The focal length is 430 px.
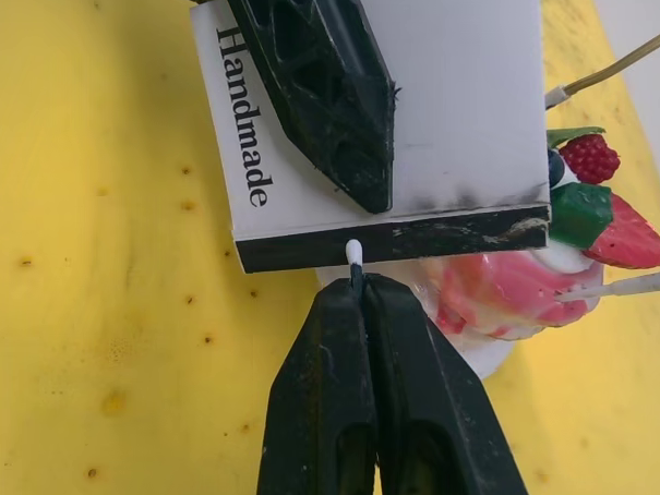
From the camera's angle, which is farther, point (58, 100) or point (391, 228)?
point (58, 100)

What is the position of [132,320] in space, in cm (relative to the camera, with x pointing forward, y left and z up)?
(13.8, 6.5, -2.4)

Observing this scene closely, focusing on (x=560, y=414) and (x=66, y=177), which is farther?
(x=560, y=414)

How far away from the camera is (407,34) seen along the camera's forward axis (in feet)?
0.31

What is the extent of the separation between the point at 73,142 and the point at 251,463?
0.13 metres

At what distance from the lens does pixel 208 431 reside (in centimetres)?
13.9

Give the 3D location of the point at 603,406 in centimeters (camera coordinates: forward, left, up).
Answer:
(24.0, -15.4, -8.9)

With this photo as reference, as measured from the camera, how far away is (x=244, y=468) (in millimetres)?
141

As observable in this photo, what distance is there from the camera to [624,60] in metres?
0.14

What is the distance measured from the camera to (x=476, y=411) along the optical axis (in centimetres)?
6.2

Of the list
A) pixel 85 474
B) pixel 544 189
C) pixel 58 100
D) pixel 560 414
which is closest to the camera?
pixel 544 189

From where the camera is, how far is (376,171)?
0.10 metres

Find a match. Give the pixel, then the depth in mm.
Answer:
[355,262], 108 mm

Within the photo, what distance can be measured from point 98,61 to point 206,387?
0.13 m

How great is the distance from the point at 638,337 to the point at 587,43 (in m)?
0.27

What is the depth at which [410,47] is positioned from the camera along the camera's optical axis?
0.312 feet

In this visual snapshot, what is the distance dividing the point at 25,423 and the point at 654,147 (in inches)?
19.17

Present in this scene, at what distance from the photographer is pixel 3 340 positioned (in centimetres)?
12.1
